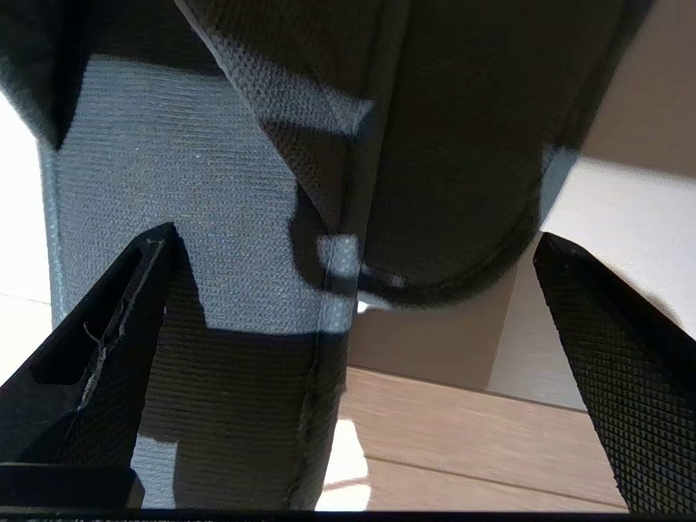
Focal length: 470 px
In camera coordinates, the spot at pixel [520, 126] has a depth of 14.2 centimeters.
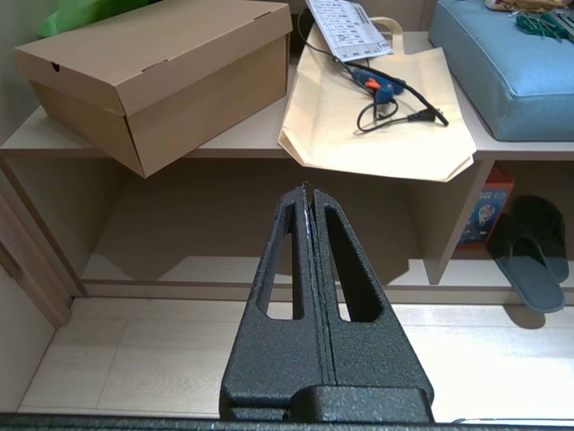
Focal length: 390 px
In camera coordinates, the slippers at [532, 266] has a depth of 87.5 centimeters.
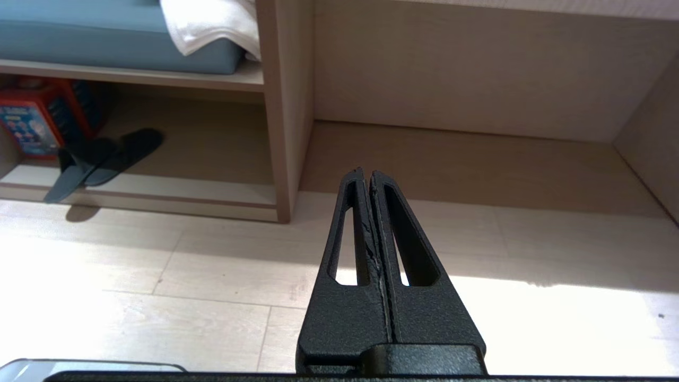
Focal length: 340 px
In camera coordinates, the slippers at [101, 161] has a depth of 99.8 centimeters.
